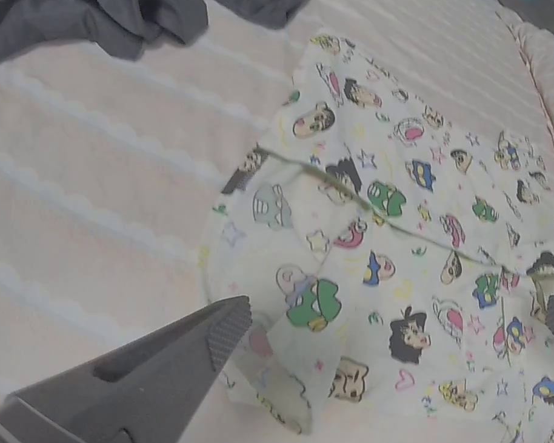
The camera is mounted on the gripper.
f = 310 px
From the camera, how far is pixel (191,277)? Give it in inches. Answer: ~10.8 in.
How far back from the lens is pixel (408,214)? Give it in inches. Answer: ~13.5 in.
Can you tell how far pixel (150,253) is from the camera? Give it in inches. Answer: ~10.7 in.
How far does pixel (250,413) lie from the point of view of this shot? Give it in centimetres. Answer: ~24.9 cm.
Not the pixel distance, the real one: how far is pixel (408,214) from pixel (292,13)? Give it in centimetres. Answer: ~35.2 cm.
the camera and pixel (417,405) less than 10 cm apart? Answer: Nope.
